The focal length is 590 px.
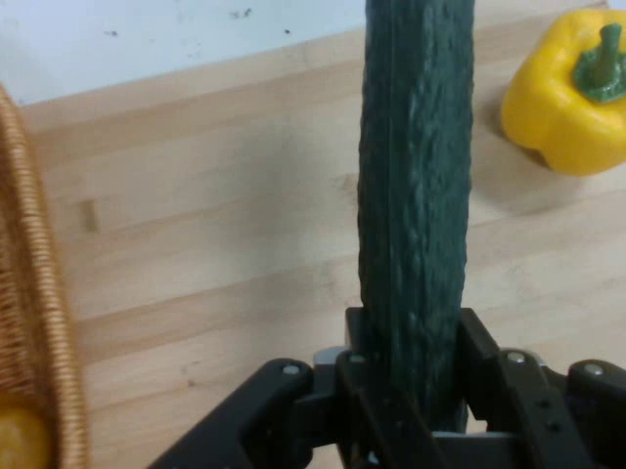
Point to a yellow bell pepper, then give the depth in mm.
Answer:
[566, 93], 280 mm

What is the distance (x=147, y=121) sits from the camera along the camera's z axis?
35.3 cm

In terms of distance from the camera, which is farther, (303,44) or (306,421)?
(303,44)

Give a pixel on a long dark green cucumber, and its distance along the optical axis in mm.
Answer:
[416,195], 150 mm

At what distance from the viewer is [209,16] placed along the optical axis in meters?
0.373

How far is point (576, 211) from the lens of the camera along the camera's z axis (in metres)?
0.339

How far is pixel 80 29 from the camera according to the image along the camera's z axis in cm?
37.2

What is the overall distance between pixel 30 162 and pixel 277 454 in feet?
0.699

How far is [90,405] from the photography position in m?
0.316

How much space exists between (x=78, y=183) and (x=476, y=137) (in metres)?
0.233

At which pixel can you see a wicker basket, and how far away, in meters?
[30,294], 0.290 meters

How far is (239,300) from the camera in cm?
32.8

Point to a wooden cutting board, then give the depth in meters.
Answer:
(216, 225), 0.338 meters

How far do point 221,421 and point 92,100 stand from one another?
11.58 inches

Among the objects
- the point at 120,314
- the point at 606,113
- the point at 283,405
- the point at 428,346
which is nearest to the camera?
the point at 283,405

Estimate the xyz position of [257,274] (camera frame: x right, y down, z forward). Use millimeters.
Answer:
(-31, 23, 331)

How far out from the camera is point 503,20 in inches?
14.47

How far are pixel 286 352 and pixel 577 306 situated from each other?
0.530 ft

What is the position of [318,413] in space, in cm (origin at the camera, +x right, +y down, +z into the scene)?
(0.1, 4.0, 13.2)

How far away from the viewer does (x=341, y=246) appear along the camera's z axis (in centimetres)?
33.6

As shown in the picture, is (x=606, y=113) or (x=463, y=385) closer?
(x=463, y=385)
